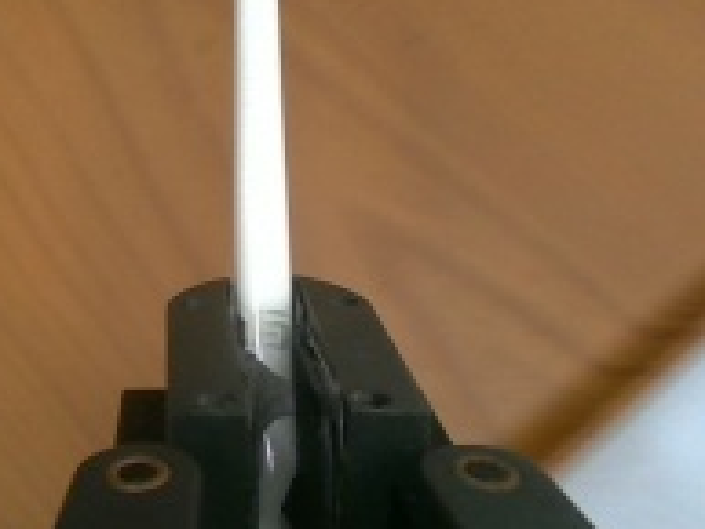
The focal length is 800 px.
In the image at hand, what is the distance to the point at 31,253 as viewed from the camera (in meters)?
0.158

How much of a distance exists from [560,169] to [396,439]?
4.62 inches

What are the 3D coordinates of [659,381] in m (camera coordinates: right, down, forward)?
(0.057, 0.023, 0.166)

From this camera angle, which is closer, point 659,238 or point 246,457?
point 246,457

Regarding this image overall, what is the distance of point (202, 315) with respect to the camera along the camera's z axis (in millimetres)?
95

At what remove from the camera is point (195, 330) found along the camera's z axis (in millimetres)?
91

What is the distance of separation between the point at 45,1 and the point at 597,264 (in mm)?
135

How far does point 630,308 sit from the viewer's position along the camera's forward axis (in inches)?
6.86

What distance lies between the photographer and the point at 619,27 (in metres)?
0.196

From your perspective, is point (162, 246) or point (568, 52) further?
point (568, 52)

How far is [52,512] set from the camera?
144 millimetres

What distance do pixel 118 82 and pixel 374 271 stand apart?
0.071 metres

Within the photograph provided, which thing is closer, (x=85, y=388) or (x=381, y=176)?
(x=85, y=388)

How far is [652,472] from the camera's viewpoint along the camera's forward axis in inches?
6.64

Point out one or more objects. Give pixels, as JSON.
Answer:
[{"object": "shaft", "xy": [261, 85]}]

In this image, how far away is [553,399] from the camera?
0.166m

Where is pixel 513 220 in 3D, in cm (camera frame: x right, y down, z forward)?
(3.2, -0.9, 17.7)
